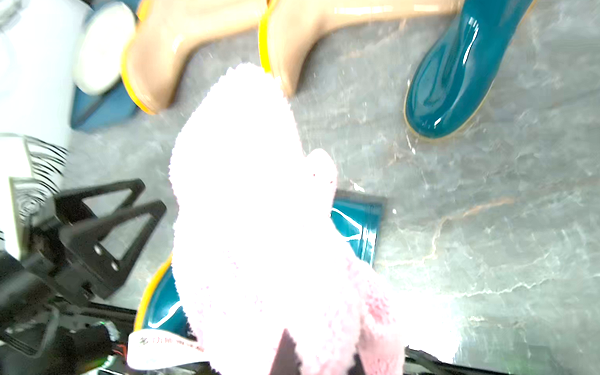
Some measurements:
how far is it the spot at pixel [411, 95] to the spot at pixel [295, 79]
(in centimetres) Around 15.9cm.
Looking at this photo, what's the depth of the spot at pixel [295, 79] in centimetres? Around 36.9cm.
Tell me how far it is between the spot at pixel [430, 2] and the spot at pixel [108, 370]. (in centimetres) Around 72.1cm.
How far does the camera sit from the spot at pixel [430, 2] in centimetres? Around 32.9cm.
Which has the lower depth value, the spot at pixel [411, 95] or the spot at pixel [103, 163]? The spot at pixel [411, 95].
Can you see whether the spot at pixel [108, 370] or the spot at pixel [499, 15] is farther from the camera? The spot at pixel [108, 370].
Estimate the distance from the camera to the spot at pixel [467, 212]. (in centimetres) Around 30.1cm.
